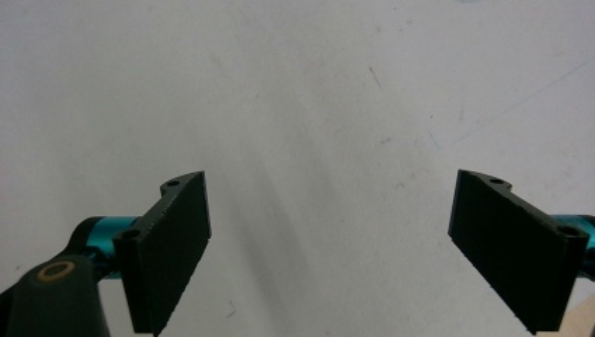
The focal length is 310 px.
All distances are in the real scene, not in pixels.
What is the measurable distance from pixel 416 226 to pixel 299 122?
92 millimetres

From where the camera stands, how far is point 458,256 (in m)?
0.180

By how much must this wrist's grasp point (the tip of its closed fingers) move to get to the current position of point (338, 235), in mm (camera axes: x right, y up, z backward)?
(15, -32, -62)

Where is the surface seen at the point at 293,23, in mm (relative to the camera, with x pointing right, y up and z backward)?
(-2, 89, -187)

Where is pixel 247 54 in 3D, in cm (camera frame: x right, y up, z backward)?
(-2.9, 6.8, -18.1)

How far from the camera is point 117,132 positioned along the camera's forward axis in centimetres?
16.8

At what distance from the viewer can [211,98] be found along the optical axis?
0.176 meters

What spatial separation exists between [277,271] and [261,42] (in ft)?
0.438

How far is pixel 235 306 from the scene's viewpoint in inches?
6.42

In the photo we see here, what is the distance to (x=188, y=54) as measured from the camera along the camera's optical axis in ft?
0.582

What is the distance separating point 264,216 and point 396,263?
3.16 inches

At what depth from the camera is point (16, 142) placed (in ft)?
0.531

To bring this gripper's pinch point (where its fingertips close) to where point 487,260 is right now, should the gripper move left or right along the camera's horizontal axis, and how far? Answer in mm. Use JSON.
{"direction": "right", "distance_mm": 45}

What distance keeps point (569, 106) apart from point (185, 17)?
0.252 meters

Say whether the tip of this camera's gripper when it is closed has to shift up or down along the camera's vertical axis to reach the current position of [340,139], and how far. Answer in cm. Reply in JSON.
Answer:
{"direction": "up", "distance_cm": 2.3}

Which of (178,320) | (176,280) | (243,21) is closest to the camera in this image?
(176,280)

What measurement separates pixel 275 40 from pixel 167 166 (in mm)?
98

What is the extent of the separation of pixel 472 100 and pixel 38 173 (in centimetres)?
25.6

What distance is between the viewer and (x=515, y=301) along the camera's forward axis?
7.7cm

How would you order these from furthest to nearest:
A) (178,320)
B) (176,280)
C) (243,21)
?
1. (243,21)
2. (178,320)
3. (176,280)

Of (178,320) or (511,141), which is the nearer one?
(178,320)

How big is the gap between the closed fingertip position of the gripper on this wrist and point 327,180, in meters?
0.065

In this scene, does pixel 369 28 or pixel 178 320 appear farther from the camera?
pixel 369 28

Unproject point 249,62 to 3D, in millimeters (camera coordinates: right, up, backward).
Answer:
(-28, 63, -181)

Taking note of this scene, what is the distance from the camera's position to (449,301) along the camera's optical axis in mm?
175

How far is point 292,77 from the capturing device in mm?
182

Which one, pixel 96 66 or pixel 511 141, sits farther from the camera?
pixel 511 141
